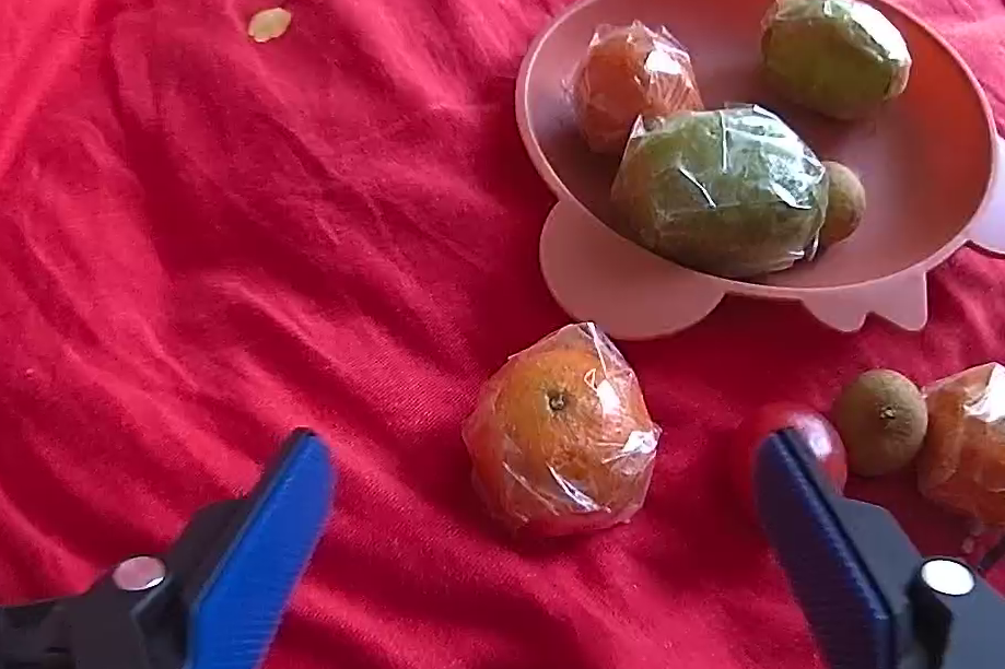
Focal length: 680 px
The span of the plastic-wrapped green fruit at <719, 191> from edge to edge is 5.4 centimetres.
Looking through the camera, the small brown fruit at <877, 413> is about 14.3 centimetres away.
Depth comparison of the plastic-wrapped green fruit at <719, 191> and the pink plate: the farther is the pink plate.
